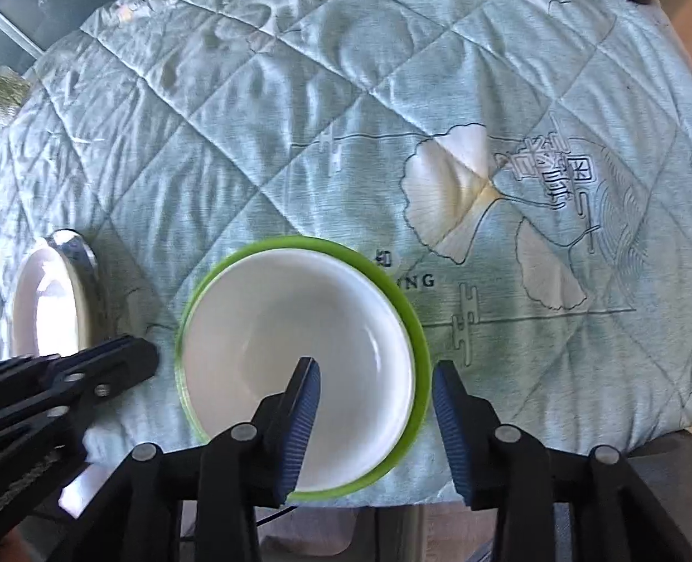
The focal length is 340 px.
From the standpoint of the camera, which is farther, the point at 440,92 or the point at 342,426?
the point at 440,92

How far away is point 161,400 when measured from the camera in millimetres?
213

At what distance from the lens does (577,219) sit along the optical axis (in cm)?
18.3

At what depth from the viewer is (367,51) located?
22.1 centimetres

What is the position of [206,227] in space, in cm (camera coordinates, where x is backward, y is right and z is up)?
(-22.2, -9.7, 3.6)

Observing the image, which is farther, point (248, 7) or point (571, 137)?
point (248, 7)

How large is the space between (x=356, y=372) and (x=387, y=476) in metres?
0.08

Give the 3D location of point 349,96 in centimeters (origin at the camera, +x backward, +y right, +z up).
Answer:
(-21.7, 0.1, 13.0)

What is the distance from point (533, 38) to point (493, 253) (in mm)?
200

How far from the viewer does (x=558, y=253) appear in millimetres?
183

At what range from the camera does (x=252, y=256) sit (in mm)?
155

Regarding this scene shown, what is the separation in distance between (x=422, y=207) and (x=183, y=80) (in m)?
0.24

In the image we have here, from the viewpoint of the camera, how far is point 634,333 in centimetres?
16.7

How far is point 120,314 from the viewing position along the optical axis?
0.23 meters

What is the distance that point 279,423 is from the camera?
0.271ft

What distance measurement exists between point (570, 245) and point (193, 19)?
0.41 m

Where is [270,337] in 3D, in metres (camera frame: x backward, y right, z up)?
(-0.176, -0.040, -0.030)

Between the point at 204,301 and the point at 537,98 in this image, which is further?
the point at 537,98

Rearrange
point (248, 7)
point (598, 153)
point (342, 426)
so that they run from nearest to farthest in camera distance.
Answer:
point (342, 426) < point (598, 153) < point (248, 7)

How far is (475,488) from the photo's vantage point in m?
0.06

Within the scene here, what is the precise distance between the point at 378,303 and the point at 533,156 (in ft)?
0.49

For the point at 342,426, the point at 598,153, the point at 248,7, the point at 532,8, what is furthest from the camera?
the point at 248,7

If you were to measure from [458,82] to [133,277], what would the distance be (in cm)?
28.1
